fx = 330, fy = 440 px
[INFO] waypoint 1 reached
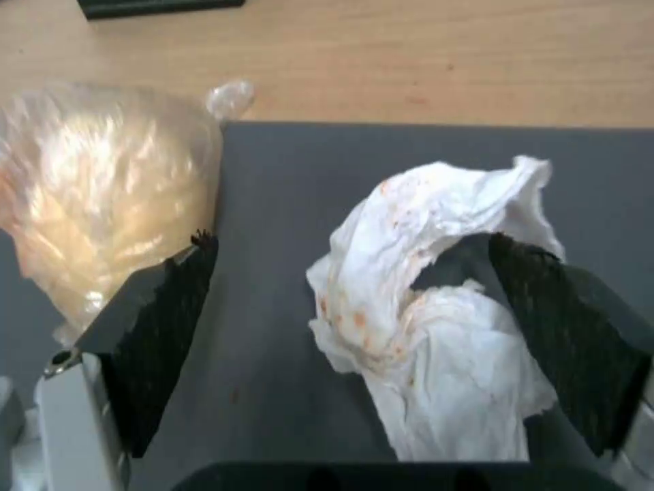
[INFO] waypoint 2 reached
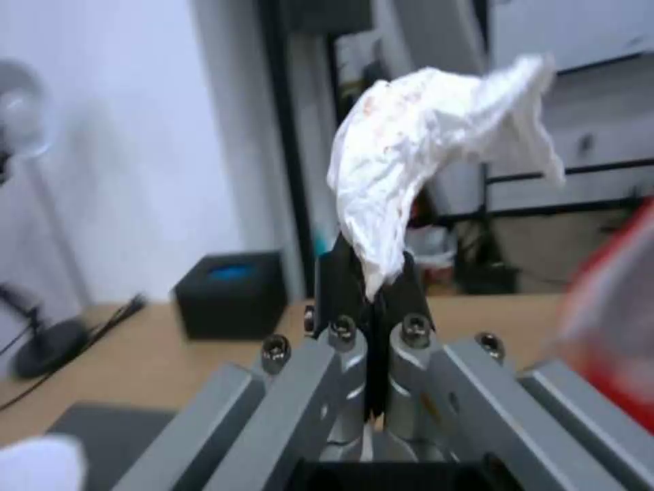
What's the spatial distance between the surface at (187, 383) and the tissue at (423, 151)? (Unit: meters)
0.609
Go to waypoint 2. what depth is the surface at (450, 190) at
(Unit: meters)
2.824
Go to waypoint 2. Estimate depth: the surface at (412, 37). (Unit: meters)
1.562
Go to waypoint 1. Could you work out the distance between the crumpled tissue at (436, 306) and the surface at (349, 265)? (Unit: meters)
0.027
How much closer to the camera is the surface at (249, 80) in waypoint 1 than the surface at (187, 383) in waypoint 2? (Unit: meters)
0.377
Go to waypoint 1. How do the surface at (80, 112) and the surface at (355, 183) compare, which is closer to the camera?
surface at (80, 112)
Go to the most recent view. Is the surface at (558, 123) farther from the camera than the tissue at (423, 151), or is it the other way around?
surface at (558, 123)
